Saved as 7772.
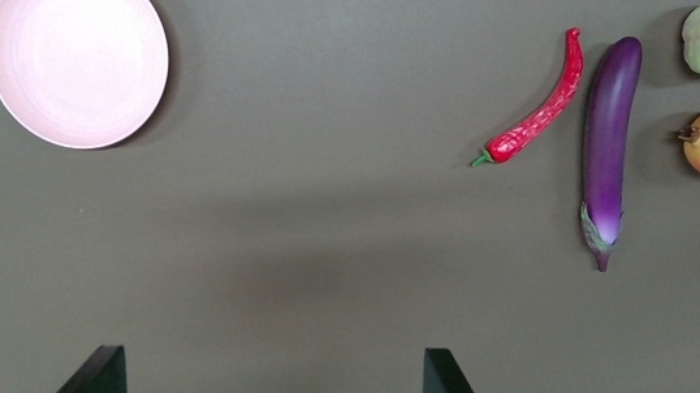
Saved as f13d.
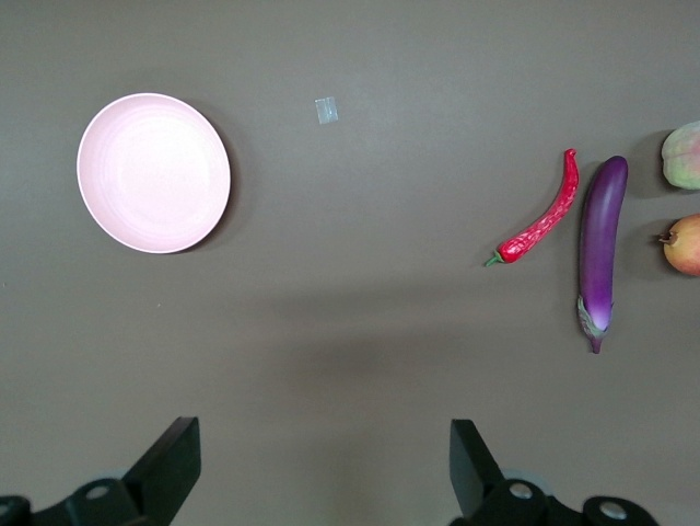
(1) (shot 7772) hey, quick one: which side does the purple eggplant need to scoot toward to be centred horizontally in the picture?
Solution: left
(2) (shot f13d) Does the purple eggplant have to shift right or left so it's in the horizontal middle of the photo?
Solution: left
